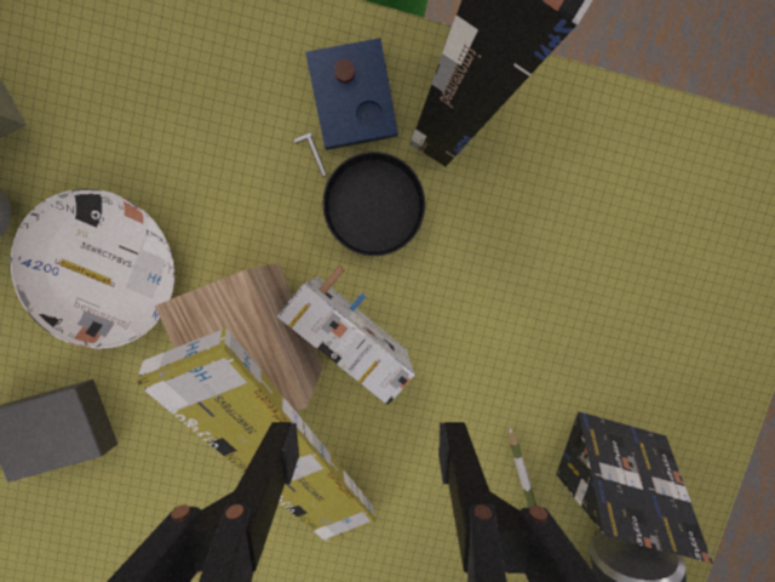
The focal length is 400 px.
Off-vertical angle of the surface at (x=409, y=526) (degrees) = 90°
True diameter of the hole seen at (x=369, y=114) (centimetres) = 2.3 centimetres
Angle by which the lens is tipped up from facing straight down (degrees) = 7°
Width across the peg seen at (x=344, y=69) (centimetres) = 1.7 centimetres
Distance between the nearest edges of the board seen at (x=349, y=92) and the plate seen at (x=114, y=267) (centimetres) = 15.4 centimetres
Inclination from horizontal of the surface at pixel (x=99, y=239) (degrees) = 0°
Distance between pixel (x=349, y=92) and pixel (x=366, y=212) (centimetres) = 10.0 centimetres
